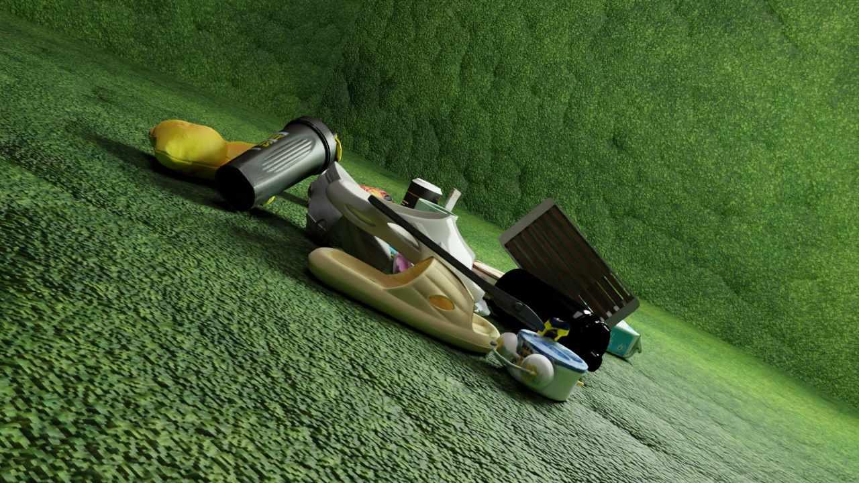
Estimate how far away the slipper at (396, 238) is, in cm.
84.7
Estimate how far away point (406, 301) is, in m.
0.71
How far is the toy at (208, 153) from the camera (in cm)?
96.4
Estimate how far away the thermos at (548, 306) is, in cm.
91.6
